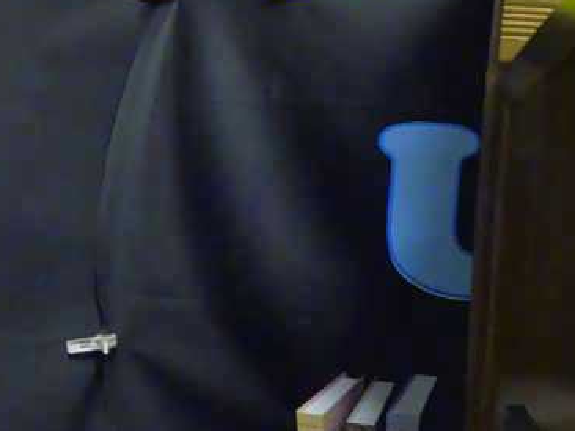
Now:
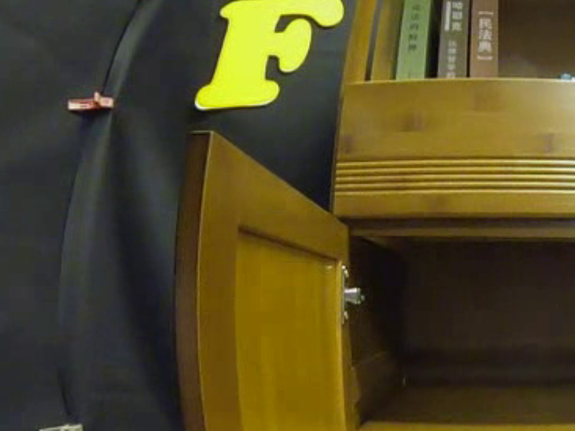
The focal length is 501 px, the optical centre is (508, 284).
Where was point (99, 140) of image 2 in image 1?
[162, 26]
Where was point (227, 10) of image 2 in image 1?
out of view
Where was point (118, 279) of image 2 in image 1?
[173, 172]
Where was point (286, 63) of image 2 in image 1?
out of view
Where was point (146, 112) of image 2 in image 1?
out of view
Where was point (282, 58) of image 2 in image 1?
out of view
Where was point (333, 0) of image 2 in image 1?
out of view
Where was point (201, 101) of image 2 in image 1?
out of view
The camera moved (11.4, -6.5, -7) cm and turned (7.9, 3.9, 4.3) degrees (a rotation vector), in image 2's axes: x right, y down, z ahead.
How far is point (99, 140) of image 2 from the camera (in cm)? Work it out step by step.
Same point in image 1: (162, 26)
Lens distortion: too large to triangulate
Estimated depth ~ 72.5 cm
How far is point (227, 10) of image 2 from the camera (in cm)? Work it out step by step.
Same point in image 1: out of view, so can't triangulate
Estimated depth ~ 81.3 cm
